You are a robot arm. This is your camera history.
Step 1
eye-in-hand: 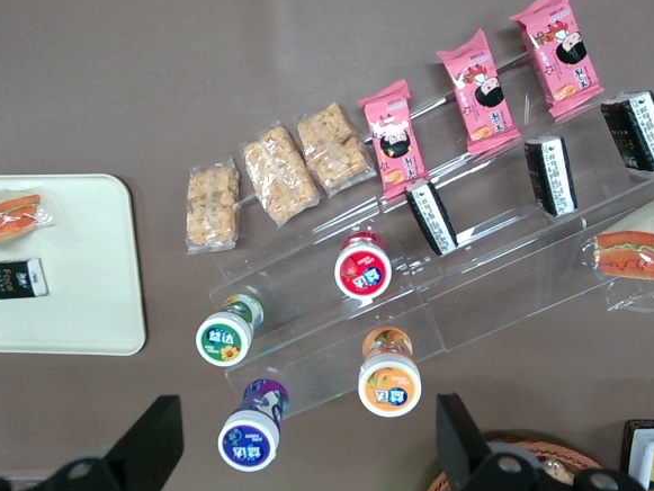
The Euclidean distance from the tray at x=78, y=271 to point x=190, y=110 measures 0.290 m.
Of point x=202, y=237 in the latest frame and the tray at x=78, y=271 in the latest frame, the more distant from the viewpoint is the tray at x=78, y=271 in the latest frame.
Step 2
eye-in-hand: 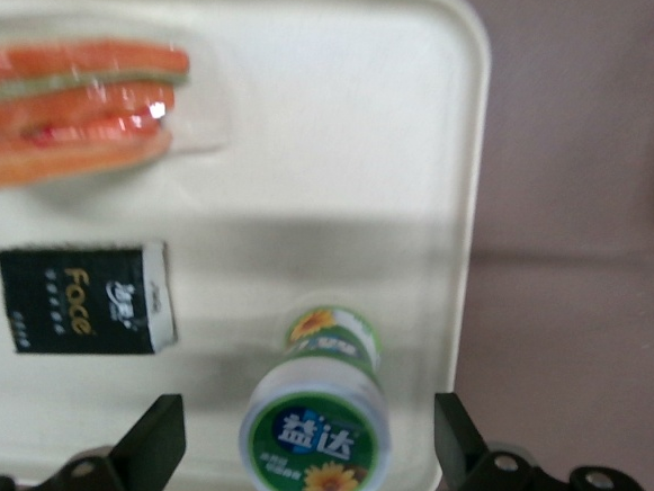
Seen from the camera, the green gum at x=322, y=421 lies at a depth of 0.148 m.
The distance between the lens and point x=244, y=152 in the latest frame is 0.215 m.
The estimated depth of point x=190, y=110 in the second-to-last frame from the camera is 0.576 m.
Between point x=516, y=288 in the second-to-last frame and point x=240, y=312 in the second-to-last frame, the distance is 0.362 m.
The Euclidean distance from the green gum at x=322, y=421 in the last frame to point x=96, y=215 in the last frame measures 0.162 m.
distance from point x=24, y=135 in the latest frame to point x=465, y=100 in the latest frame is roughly 0.178 m
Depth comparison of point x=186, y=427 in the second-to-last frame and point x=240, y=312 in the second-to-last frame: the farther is point x=186, y=427 in the second-to-last frame.
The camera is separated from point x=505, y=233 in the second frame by 0.212 m.
